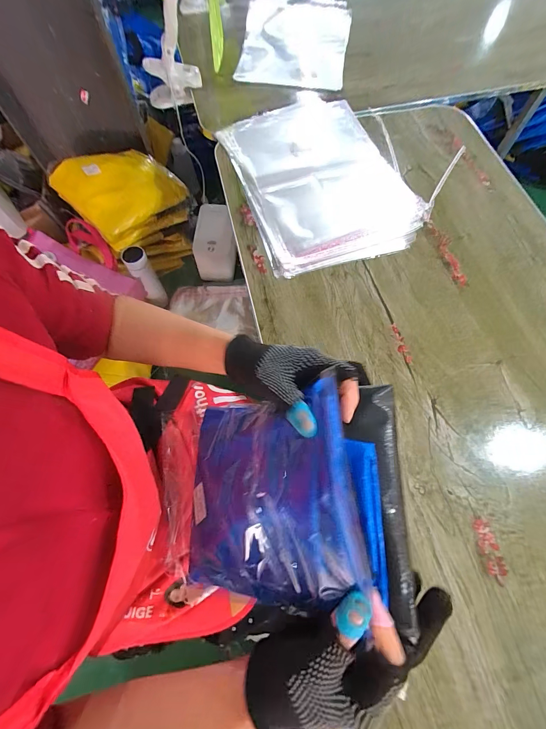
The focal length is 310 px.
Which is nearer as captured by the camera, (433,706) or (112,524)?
(112,524)

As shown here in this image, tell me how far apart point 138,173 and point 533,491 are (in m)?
1.072

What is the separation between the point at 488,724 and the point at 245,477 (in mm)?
375

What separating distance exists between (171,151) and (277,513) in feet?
3.856

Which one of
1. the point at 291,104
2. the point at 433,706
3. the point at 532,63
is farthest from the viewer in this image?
the point at 532,63

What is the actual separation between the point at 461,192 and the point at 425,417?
500 millimetres

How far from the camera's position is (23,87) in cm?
80.2

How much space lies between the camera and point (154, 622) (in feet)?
1.266

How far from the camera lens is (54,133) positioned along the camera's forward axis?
882 millimetres

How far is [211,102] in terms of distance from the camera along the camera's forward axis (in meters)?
0.746

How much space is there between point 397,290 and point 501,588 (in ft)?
1.438

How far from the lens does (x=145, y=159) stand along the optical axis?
85.0 centimetres

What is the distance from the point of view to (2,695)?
0.175m

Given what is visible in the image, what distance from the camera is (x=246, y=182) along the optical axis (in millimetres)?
611

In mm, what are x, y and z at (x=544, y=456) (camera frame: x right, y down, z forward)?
(379, 129, 435)

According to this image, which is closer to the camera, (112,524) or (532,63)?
(112,524)

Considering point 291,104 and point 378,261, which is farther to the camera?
point 291,104

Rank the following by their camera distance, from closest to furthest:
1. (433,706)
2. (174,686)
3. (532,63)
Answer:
(174,686) < (433,706) < (532,63)

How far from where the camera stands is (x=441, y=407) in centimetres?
46.0

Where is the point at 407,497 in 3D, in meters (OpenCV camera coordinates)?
(0.177, 0.175, 0.411)

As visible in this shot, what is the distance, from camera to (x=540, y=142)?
1159mm

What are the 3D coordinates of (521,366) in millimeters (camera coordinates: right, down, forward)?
(392, 4, 490)

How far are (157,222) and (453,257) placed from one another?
0.735 metres
